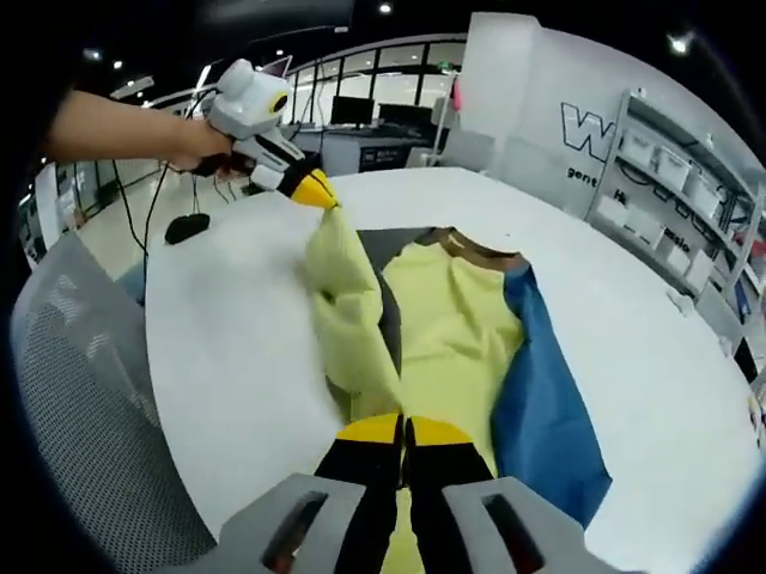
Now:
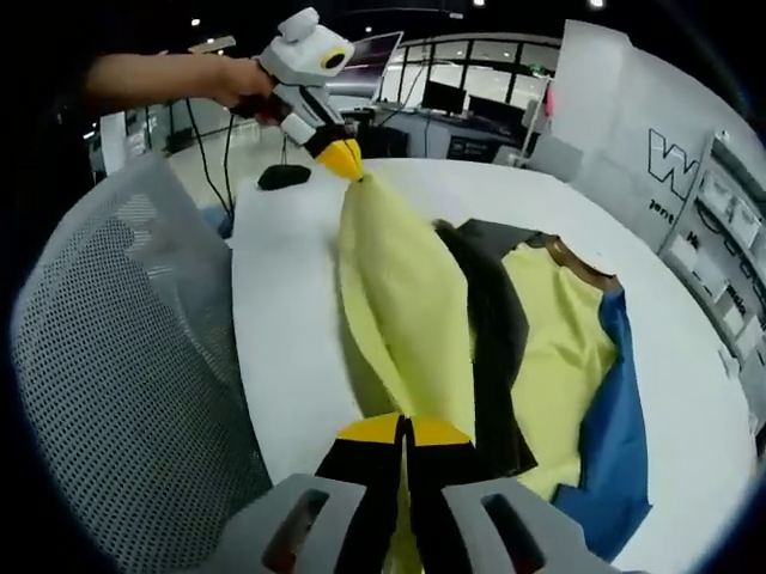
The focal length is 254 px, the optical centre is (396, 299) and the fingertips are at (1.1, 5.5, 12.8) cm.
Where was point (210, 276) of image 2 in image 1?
[131, 343]
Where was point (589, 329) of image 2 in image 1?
[486, 316]
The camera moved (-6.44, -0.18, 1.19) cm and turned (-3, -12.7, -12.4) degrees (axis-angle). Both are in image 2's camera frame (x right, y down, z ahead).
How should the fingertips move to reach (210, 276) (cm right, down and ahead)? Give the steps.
Same point in image 1: (131, 343)
Lens distortion: too large to triangulate
Depth by eye: about 19.8 cm
Right of the camera: about -18.3 cm
Down from the camera: about -2.2 cm
From the fingertips = (right, down, depth) - fingertips = (-18.3, -2.2, 19.8) - (1.1, 5.5, 12.8) = (-19.4, -7.7, 7.0) cm
Between the fingers? no
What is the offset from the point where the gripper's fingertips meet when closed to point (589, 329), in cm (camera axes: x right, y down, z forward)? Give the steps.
Same point in image 1: (486, 316)
Lens distortion: too large to triangulate
Depth by eye: about 22.1 cm
Right of the camera: about 21.4 cm
Down from the camera: about 3.4 cm
From the fingertips = (right, down, depth) - fingertips = (21.4, 3.4, 22.1) - (1.1, 5.5, 12.8) = (20.3, -2.1, 9.3) cm
Between the fingers? no
